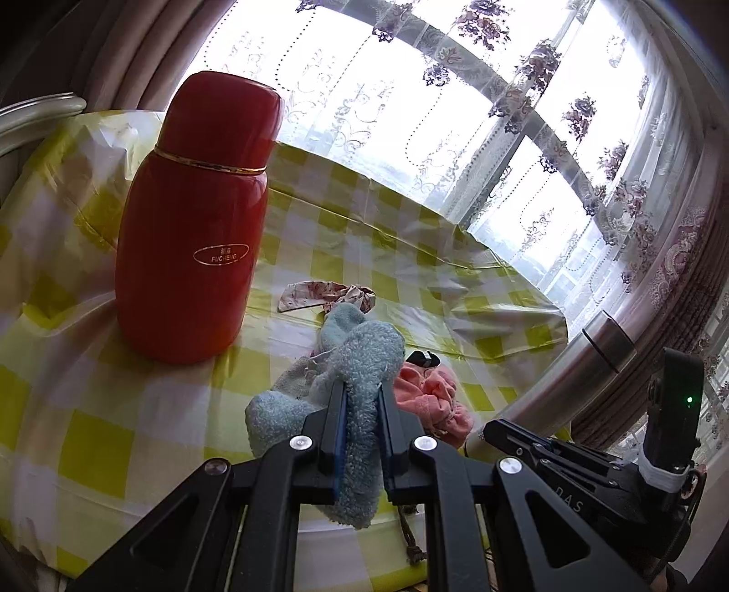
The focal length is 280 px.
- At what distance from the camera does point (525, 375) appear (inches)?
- 18.8 in
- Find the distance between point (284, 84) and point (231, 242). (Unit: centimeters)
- 46.4 cm
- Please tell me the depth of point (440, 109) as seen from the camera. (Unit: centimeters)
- 49.5 cm
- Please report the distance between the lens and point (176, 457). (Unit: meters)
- 0.150 m
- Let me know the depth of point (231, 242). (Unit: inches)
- 7.0 in
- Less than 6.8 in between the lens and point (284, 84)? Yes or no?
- no
